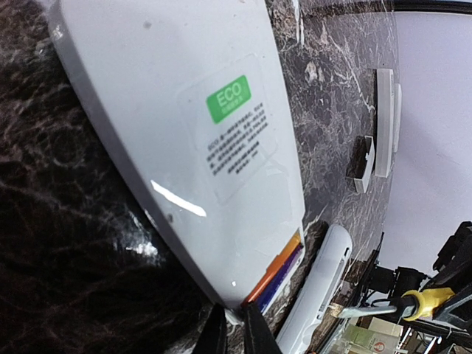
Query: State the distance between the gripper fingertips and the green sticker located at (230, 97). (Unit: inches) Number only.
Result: 3.2
